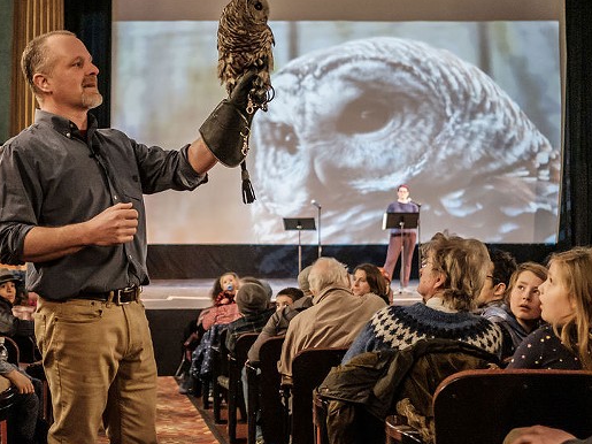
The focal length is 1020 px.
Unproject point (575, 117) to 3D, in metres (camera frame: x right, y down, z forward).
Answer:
(3.54, -1.32, 13.07)

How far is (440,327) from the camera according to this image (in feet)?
9.99

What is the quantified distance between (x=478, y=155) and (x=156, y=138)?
13.3 feet

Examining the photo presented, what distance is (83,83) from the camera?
2376mm

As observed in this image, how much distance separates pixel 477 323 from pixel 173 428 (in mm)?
3901

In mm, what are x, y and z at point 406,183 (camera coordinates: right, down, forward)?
(1368, -479, 12705)

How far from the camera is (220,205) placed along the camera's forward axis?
1278 centimetres

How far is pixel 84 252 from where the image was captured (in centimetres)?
224

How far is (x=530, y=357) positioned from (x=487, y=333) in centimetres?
63

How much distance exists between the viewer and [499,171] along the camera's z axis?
1293 cm

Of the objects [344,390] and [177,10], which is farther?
[177,10]

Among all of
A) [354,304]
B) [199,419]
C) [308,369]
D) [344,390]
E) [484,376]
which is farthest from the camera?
[199,419]

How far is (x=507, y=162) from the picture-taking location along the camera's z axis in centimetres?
1299

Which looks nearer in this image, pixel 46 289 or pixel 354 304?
pixel 46 289

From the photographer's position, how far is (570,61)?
13139 mm

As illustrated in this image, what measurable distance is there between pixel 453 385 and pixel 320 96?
10858 millimetres

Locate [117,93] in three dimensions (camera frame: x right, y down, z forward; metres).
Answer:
(-2.27, -1.63, 12.85)

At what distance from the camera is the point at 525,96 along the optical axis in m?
13.2

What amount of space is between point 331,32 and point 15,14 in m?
3.98

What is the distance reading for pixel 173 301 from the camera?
10592 mm

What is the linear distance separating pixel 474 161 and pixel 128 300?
10924mm

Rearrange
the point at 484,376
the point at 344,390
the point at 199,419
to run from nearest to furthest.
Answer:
the point at 484,376, the point at 344,390, the point at 199,419

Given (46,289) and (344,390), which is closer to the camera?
(46,289)
